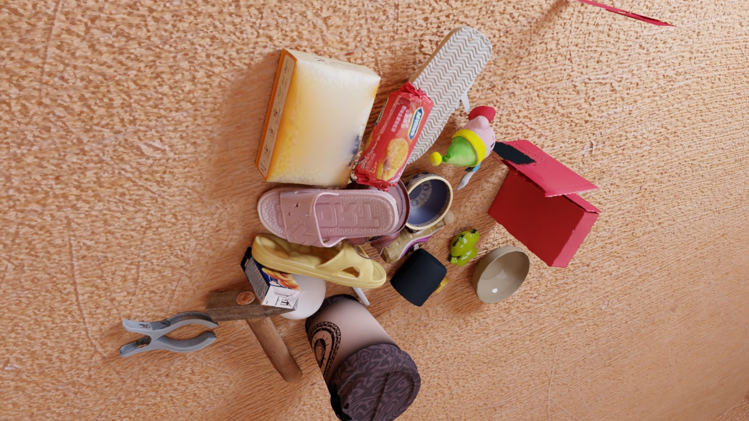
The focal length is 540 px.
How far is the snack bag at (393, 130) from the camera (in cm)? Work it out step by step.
Opposite edges: (412, 84), (364, 185)
True size ≈ 18.0 cm
Size in the image = √((412 − 364)² + (185 − 84)²) = 112 px
Distance from the camera = focal length × true size / size in the image = 540 × 18.0 / 112 = 86.8 cm
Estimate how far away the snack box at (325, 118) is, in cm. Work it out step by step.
Opposite edges: (332, 58), (302, 184)
True size ≈ 20.2 cm
Size in the image = √((332 − 302)² + (184 − 58)²) = 130 px
Distance from the camera = focal length × true size / size in the image = 540 × 20.2 / 130 = 83.9 cm
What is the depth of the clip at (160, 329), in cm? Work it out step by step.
Opposite edges: (121, 347), (215, 339)
True size ≈ 16.8 cm
Size in the image = √((215 − 121)² + (347 − 339)²) = 94 px
Distance from the camera = focal length × true size / size in the image = 540 × 16.8 / 94 = 96.5 cm
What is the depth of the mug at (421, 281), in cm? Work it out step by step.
Opposite edges: (435, 258), (402, 296)
True size ≈ 10.7 cm
Size in the image = √((435 − 402)² + (296 − 258)²) = 50 px
Distance from the camera = focal length × true size / size in the image = 540 × 10.7 / 50 = 115.6 cm
